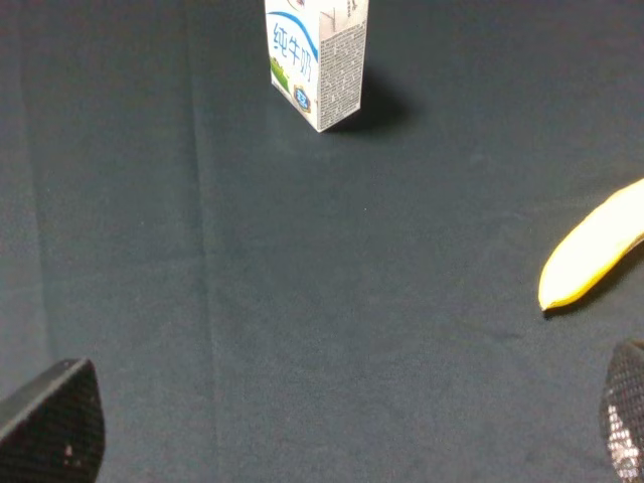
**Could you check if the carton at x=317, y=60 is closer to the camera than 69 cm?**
Yes

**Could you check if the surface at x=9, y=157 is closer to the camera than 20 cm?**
No

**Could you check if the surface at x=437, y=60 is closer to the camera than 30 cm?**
No

